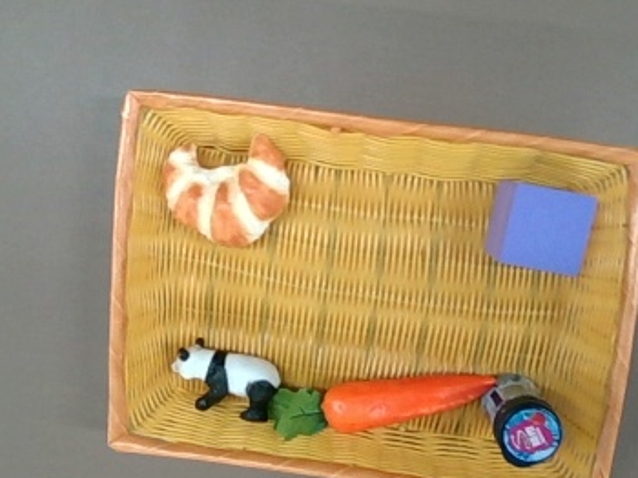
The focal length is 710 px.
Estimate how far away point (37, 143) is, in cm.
60.8
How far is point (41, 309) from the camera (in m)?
0.625
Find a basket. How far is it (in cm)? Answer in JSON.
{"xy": [370, 281], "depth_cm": 59.8}
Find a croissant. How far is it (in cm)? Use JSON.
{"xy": [228, 203], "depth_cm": 55.1}
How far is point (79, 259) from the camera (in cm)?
61.7
